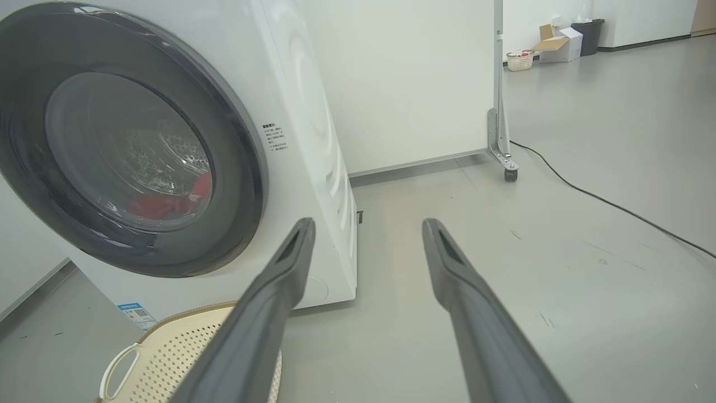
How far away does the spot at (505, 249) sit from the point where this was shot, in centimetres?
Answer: About 68.7 centimetres
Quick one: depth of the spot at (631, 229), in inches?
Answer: About 24.9 inches
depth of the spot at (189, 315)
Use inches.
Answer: About 21.8 inches
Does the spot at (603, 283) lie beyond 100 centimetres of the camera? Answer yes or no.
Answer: No
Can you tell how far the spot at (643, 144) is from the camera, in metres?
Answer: About 0.922 metres
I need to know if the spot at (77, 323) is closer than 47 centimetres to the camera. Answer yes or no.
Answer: No
